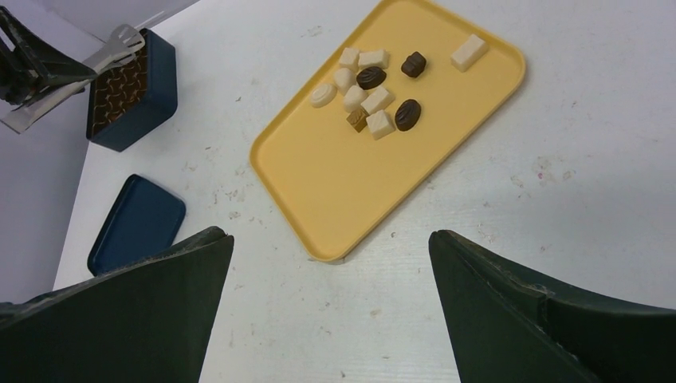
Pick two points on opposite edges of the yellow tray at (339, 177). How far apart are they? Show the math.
Physical size ≈ 30.9 cm
Opposite edges: (282, 211), (471, 23)
Apparent size = sqrt((471 - 282)^2 + (211 - 23)^2) = 267 px
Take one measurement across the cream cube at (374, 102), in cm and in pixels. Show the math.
Physical size ≈ 3.3 cm
Opposite edges: (366, 111), (387, 91)
Apparent size = sqrt((387 - 366)^2 + (111 - 91)^2) = 29 px
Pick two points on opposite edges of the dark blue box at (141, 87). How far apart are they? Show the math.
Physical size ≈ 23.0 cm
Opposite edges: (92, 141), (175, 52)
Apparent size = sqrt((175 - 92)^2 + (141 - 52)^2) = 122 px
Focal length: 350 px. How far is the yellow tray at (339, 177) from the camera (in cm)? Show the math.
Distance from the camera = focal length * physical size / apparent size = 350 * 30.9 / 267 = 40.5 cm
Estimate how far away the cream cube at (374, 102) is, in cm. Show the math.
Distance from the camera = focal length * physical size / apparent size = 350 * 3.3 / 29 = 39.8 cm
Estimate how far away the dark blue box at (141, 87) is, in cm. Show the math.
Distance from the camera = focal length * physical size / apparent size = 350 * 23.0 / 122 = 66.0 cm
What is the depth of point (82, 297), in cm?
7.1
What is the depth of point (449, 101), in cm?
37.3
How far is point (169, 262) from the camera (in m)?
0.098
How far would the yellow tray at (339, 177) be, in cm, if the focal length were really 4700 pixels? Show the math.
Distance from the camera = focal length * physical size / apparent size = 4700 * 30.9 / 267 = 543.9 cm
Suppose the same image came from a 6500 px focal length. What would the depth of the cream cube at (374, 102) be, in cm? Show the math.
Distance from the camera = focal length * physical size / apparent size = 6500 * 3.3 / 29 = 739.7 cm
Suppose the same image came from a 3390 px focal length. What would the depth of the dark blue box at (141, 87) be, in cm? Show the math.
Distance from the camera = focal length * physical size / apparent size = 3390 * 23.0 / 122 = 639.1 cm
